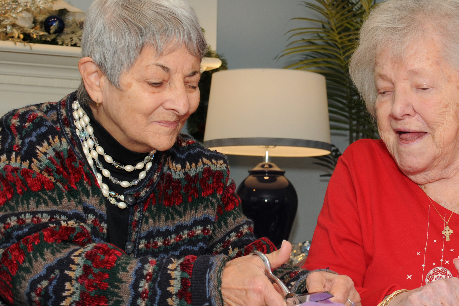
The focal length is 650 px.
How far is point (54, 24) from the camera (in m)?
3.307
